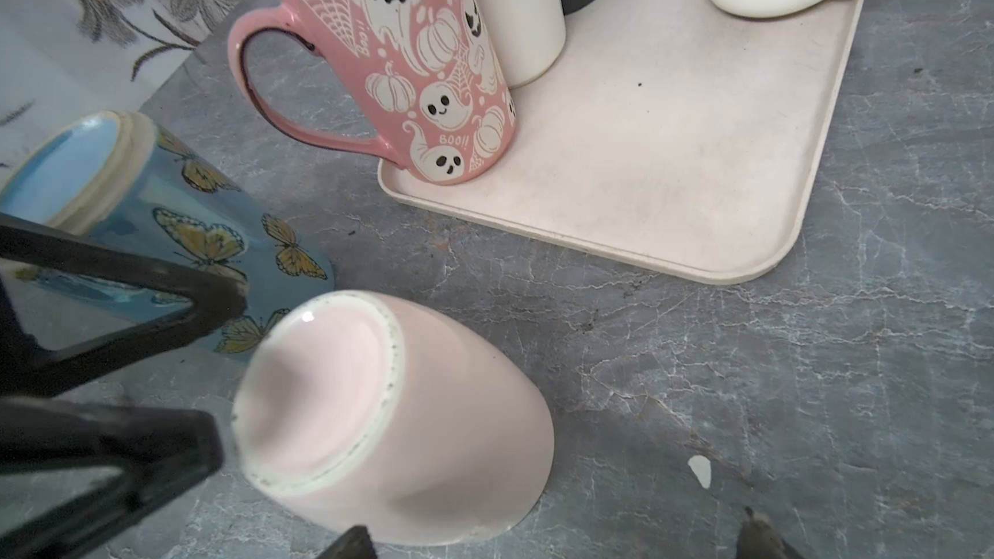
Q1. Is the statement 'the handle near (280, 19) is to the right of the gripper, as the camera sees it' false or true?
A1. False.

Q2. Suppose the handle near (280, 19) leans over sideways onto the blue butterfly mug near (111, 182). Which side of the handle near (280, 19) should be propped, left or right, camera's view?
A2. Left.

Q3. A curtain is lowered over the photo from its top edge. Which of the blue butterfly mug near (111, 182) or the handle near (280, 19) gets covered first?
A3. The handle.

